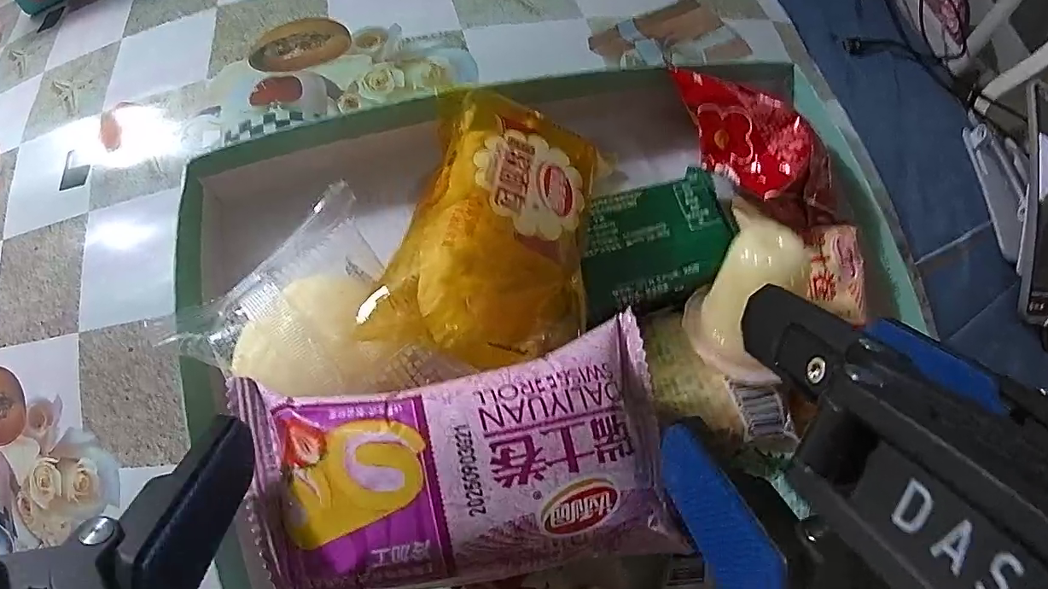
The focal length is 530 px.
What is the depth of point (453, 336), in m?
0.13
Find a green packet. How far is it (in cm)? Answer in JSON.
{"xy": [658, 242], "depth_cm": 17.5}
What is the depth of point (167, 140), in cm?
22.0
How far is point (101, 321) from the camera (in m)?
0.19
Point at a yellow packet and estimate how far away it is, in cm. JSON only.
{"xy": [482, 277], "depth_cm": 13.2}
